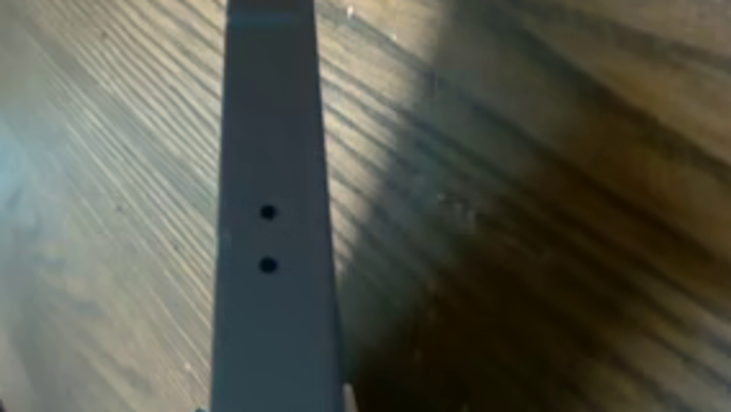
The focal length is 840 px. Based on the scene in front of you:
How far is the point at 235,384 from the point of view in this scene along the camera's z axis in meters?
0.07

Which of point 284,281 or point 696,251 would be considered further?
point 696,251

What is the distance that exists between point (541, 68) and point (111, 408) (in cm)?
25.1

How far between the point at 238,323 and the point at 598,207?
0.06 m

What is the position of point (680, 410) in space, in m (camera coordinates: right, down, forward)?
(0.039, 0.026, 0.109)

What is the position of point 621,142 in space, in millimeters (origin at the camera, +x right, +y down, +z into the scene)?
(32, -8, 107)

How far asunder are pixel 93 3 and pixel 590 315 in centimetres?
18.3

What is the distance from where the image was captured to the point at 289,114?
8.9cm

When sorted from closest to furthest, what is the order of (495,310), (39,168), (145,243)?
(495,310) → (145,243) → (39,168)

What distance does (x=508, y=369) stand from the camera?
0.436ft

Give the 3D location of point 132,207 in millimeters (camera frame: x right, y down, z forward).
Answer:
(-71, 0, 251)

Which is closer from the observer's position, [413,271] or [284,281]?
[284,281]

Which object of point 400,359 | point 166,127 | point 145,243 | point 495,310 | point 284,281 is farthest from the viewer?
point 145,243

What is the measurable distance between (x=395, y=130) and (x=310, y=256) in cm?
6.5

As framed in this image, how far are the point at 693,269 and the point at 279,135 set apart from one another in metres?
0.05

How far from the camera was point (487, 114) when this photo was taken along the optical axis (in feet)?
0.41

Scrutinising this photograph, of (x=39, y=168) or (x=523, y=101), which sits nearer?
(x=523, y=101)

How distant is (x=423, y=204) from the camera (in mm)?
140

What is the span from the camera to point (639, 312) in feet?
0.36

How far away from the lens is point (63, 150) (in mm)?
296

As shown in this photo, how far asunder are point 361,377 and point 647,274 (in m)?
0.07

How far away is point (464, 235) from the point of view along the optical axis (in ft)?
0.44

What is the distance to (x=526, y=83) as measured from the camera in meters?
0.12
